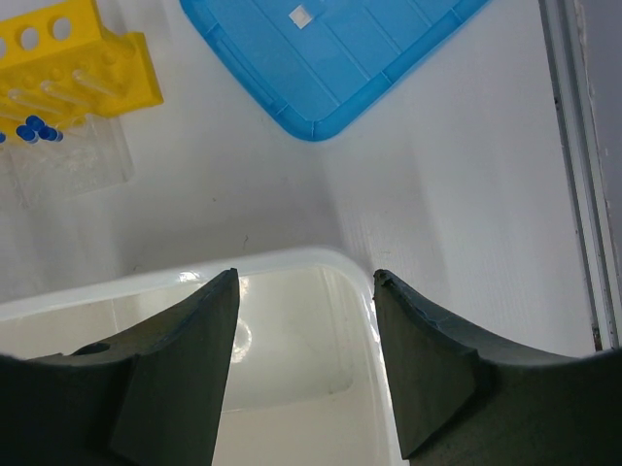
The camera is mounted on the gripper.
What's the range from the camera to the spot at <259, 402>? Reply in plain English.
460 millimeters, roughly.
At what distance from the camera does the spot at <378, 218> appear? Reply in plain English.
It's 429 millimeters away.
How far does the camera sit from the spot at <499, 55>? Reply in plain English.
That's 404 millimeters.
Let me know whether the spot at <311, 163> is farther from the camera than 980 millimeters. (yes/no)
no
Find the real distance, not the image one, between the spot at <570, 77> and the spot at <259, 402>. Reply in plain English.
Just about 529 millimeters.
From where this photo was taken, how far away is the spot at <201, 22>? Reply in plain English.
Somewhere near 403 millimeters.
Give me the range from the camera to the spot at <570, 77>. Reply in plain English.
Maybe 432 millimeters.
